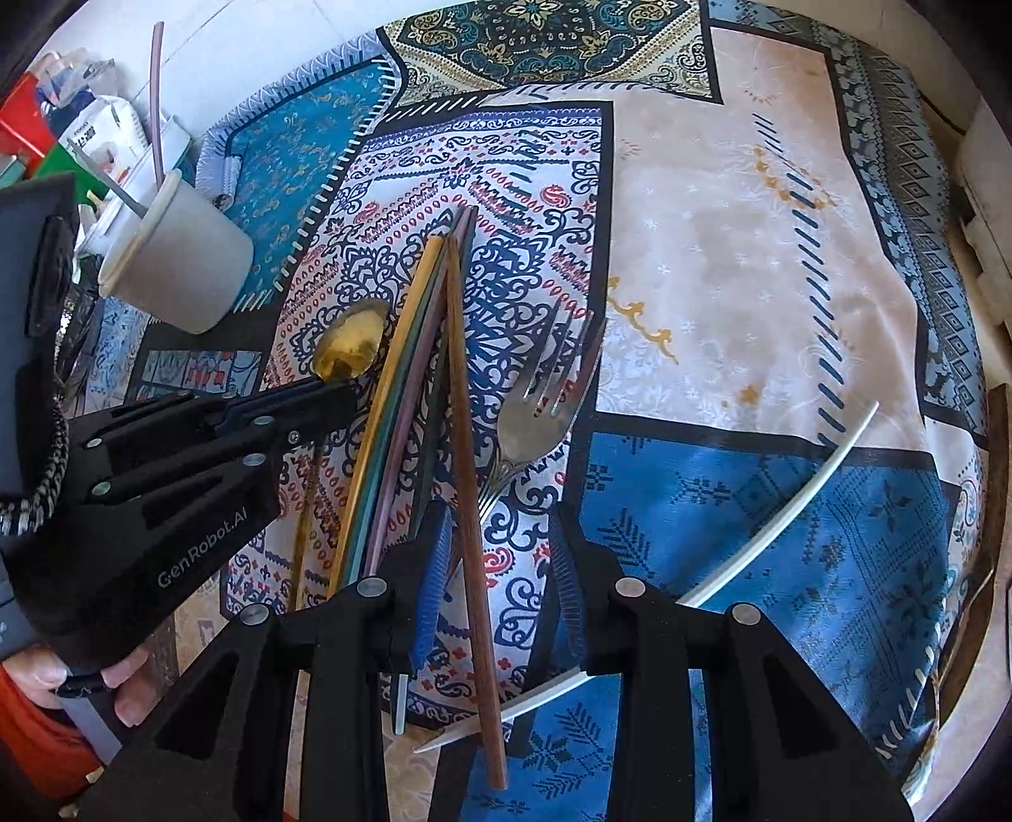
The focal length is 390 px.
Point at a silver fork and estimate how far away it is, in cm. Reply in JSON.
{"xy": [529, 435], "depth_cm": 13.6}
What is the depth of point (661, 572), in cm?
11.5
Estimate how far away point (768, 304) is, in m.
0.12
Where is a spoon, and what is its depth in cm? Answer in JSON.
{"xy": [346, 349], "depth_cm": 15.2}
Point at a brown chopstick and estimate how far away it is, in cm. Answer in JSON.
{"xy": [468, 526], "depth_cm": 13.0}
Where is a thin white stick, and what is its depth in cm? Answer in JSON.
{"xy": [715, 583], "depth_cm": 10.5}
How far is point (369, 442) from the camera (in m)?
0.15
